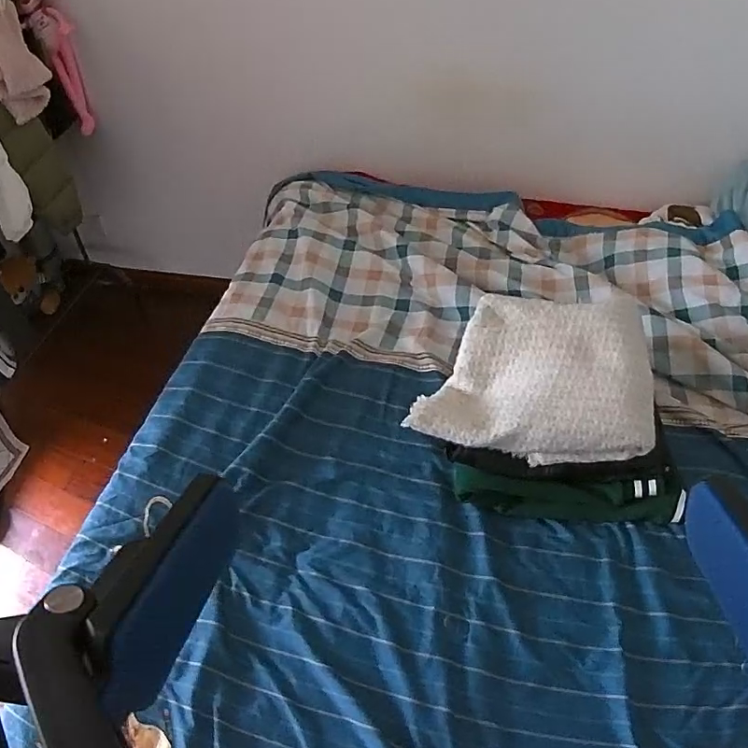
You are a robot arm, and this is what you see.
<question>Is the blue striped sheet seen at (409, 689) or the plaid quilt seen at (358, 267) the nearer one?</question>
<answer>the blue striped sheet</answer>
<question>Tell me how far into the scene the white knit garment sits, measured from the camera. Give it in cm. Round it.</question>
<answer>78 centimeters</answer>
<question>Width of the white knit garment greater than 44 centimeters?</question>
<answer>no</answer>
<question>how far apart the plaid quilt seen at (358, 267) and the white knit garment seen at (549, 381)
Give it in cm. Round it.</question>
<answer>57 centimeters</answer>
